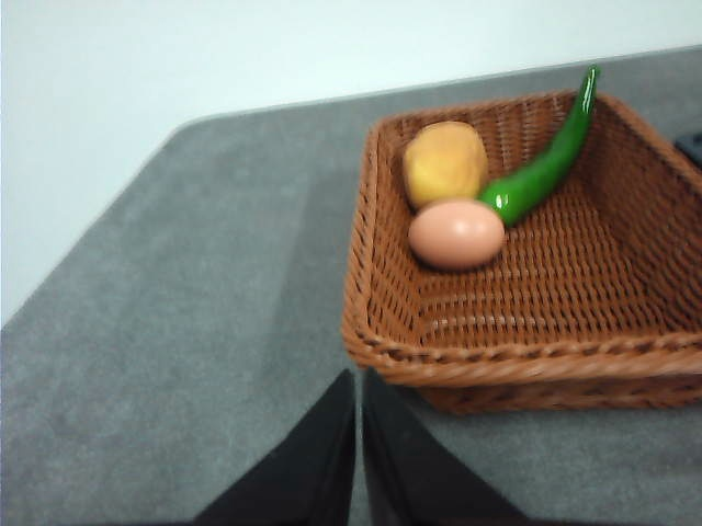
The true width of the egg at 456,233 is 5.9 cm.
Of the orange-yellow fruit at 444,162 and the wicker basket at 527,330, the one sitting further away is the orange-yellow fruit.
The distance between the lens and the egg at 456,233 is 30.1 cm.
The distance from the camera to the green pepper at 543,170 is 35.6 cm.
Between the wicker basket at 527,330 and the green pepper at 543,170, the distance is 13.7 cm.
